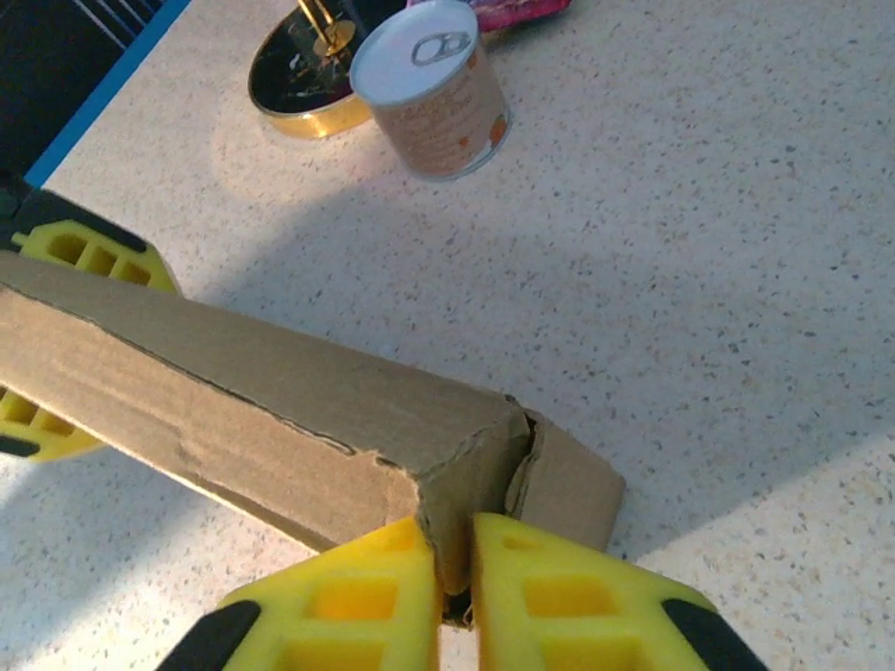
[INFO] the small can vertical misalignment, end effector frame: Up: 6.4 cm
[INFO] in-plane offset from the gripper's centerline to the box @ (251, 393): Left: 4.1 cm, then up: 1.4 cm
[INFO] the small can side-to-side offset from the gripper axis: Left: 1.2 cm
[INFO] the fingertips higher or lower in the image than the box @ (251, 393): Lower
